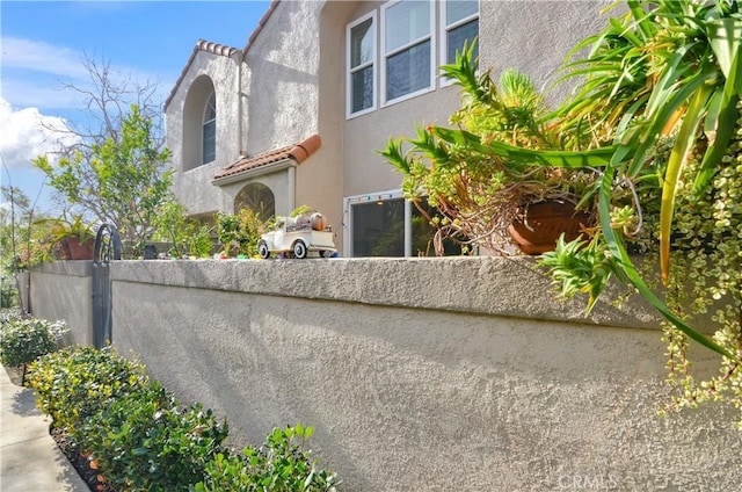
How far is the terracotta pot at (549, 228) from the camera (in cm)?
181.2
